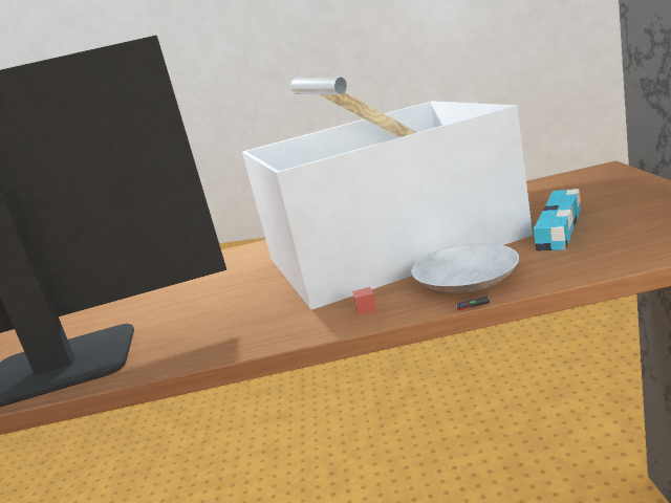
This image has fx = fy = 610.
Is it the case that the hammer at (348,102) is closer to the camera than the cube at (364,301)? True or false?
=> false
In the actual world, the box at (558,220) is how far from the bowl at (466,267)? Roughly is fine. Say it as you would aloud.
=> one hundred sixty-six millimetres
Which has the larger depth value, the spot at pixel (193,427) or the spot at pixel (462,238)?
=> the spot at pixel (193,427)
